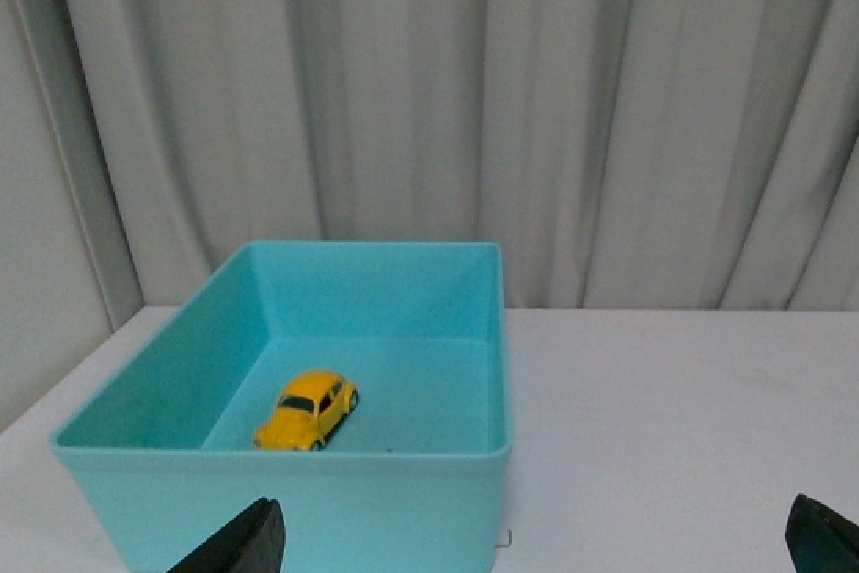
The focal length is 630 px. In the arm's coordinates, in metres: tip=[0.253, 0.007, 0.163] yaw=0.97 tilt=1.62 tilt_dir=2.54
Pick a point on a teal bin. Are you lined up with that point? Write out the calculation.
Teal bin: pixel (346, 521)
Going straight down, the gripper lands: below the image
Offset right in the image ≈ -0.072 m
Offset up in the image ≈ 0.194 m
Image right, in the arm's axes = (cos(yaw), sin(yaw)) = (cos(0.97), sin(0.97)) = (0.565, 0.825)
Image up, in the arm's axes = (-sin(yaw), cos(yaw)) = (-0.825, 0.565)
Move = offset right × image right + offset up × image up = -0.072 × (0.565, 0.825) + 0.194 × (-0.825, 0.565) = (-0.201, 0.050) m
New position = tip + move = (0.253, 0.007) + (-0.201, 0.050) = (0.052, 0.057) m
Length of the move = √((-0.201)² + 0.050²) = 0.207 m
Lined up (within 0.02 m)? 0.207 ≥ 0.02, so no
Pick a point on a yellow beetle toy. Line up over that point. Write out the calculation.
Yellow beetle toy: pixel (308, 412)
Going straight down, the gripper lands: below the image
Offset right in the image ≈ -0.121 m
Offset up in the image ≈ 0.316 m
Image right, in the arm's axes = (cos(yaw), sin(yaw)) = (cos(0.97), sin(0.97)) = (0.565, 0.825)
Image up, in the arm's axes = (-sin(yaw), cos(yaw)) = (-0.825, 0.565)
Move = offset right × image right + offset up × image up = -0.121 × (0.565, 0.825) + 0.316 × (-0.825, 0.565) = (-0.329, 0.079) m
New position = tip + move = (0.253, 0.007) + (-0.329, 0.079) = (-0.076, 0.086) m
Length of the move = √((-0.329)² + 0.079²) = 0.338 m
Lined up already (within 0.02 m)? 0.338 ≥ 0.02, so no
